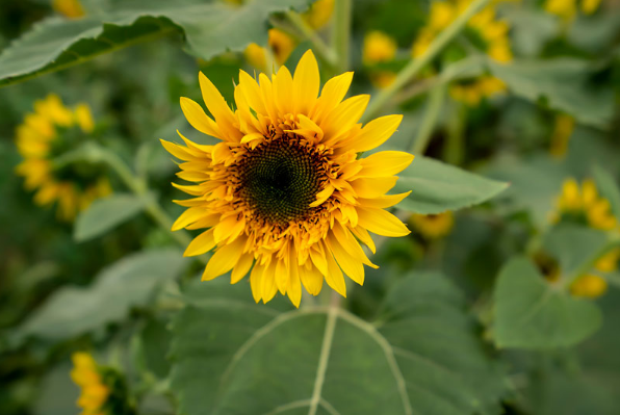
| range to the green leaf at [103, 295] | 54.4 cm |
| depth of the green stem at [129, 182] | 53.0 cm |
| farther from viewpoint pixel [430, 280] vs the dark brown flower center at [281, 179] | pixel [430, 280] |
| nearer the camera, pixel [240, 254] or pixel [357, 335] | pixel [240, 254] |
